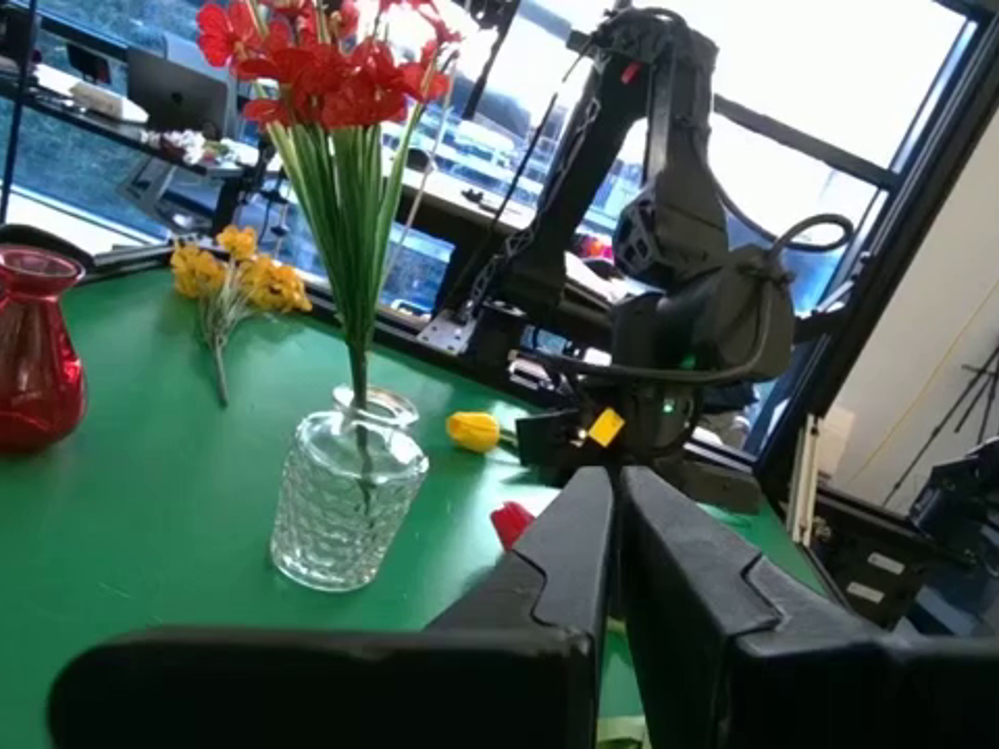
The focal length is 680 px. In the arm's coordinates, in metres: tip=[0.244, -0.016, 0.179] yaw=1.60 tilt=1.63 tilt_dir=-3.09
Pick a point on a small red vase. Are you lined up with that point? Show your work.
Small red vase: at (7, 375)
Where the gripper would land if it went straight down: below the image
Gap right in the image ≈ -0.247 m
Gap up in the image ≈ 0.235 m
Image right, in the arm's axes = (cos(yaw), sin(yaw)) = (cos(1.60), sin(1.60)) = (-0.029, 1.000)
Image up, in the arm's axes = (-sin(yaw), cos(yaw)) = (-1.000, -0.029)
Move = gap right · image right + gap up · image up = -0.247 · (-0.029, 1.000) + 0.235 · (-1.000, -0.029) = (-0.228, -0.254) m
New position = tip + move = (0.244, -0.016) + (-0.228, -0.254) = (0.016, -0.270) m
Length of the move = √((-0.228)² + (-0.254)²) = 0.341 m
Lined up (within 0.02 m)? 0.341 ≥ 0.02, so no
